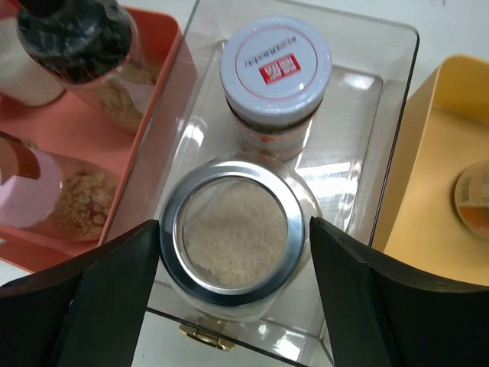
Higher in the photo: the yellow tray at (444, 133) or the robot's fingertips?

the yellow tray at (444, 133)

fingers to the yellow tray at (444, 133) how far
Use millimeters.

201

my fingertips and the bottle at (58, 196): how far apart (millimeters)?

110

